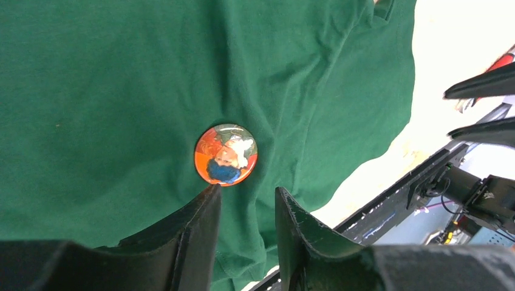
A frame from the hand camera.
Prompt: Is the round orange picture brooch at (x=226, y=150)'s width under 3 cm? (yes/no)
Response: No

Prompt: Could you figure out which of the round orange picture brooch at (x=226, y=150) and the garment at (x=129, y=73) is farther away?
Response: The round orange picture brooch is further.

Prompt: Can you measure the garment at (x=129, y=73) to the round orange picture brooch at (x=226, y=150) in cm?
Response: Around 7.4 cm.

